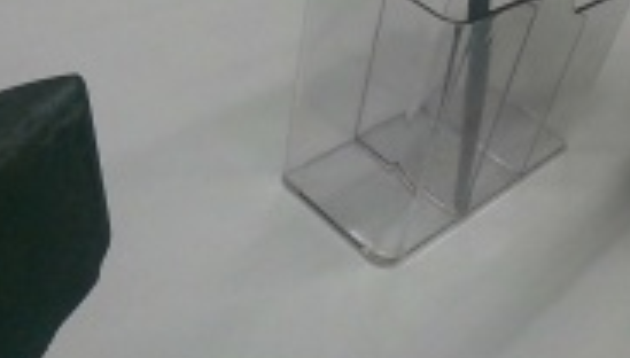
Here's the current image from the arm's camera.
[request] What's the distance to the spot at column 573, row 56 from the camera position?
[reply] 269 millimetres
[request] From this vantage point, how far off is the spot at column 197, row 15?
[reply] 375 millimetres
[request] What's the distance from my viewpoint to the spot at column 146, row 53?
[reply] 346 millimetres
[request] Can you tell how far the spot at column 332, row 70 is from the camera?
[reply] 245 millimetres
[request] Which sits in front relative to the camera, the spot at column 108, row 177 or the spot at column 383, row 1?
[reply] the spot at column 383, row 1
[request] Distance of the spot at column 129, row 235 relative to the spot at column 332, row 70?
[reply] 89 millimetres
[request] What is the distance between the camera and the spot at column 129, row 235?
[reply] 265 millimetres
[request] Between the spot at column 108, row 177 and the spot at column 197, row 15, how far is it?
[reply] 122 millimetres
